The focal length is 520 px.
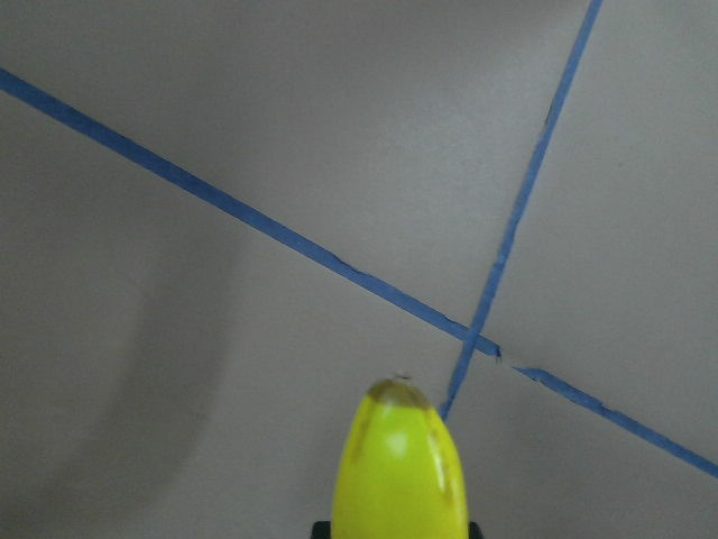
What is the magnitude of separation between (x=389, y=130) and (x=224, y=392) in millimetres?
195

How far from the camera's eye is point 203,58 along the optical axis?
1.002ft

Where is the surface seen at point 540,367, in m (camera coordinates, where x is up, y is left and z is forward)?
(-0.069, -0.130, 0.377)

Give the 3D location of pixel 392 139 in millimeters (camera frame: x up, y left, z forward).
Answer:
(88, -22, 347)

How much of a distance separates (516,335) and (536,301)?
1.19 inches

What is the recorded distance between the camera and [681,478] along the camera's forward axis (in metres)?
0.419

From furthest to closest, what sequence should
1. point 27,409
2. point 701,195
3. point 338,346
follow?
point 701,195
point 338,346
point 27,409

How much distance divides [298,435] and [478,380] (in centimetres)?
12.9

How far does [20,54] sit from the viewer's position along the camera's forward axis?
27.1 cm

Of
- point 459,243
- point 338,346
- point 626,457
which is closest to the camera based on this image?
point 338,346

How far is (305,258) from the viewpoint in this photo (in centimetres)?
32.0

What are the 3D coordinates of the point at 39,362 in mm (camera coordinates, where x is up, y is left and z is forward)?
(-46, 163, 266)

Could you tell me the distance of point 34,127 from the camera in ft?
0.891

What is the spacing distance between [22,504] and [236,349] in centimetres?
12.8

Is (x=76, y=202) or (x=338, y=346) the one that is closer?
(x=76, y=202)

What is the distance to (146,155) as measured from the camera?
0.290 m

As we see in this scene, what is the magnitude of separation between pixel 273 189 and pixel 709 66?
1.371ft

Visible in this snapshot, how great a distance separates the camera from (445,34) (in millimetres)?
367

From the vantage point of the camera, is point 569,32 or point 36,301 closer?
point 36,301

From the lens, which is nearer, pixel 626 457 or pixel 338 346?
pixel 338 346

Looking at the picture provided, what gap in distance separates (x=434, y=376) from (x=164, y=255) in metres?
0.185

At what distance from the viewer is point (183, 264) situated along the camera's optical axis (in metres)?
0.294

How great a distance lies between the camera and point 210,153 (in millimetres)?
303
